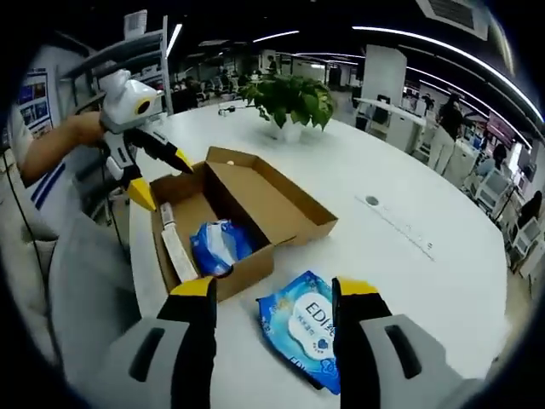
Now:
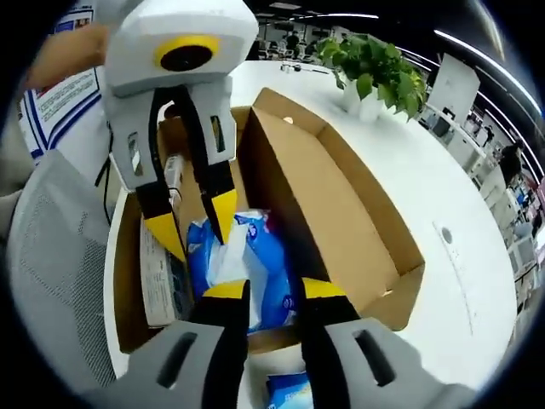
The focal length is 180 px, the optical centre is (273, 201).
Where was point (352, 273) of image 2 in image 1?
[275, 228]
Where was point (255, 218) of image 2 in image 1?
[223, 222]
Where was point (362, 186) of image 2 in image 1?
[286, 189]
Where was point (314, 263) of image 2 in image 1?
[254, 227]
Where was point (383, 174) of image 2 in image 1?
[306, 177]
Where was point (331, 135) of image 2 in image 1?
[261, 164]
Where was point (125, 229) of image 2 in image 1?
[157, 241]
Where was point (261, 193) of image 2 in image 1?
[225, 211]
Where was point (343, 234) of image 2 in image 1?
[269, 214]
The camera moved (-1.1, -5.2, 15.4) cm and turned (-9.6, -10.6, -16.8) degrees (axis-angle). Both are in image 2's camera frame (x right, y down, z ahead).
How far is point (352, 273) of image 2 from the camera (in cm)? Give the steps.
Same point in image 1: (275, 228)
Lens distortion: too large to triangulate
Depth by eye: about 11.9 cm
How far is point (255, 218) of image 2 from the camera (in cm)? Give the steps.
Same point in image 1: (223, 222)
Lens distortion: small
With the camera's turn undone = (223, 222) rotated by (9.6, 10.6, 16.8) degrees = (258, 182)
Disparity in y = 182 - 218 = -36 px
Pixels from centre = 182 - 201 = -19 px
Depth = (focal length * move down - pixels from centre * move ahead) / disparity = (180 * (-5.2) - (-19) * 15.4) / (-36) = (-936 - (-292.6)) / (-36) = -643.4 / (-36) = 17.9 cm
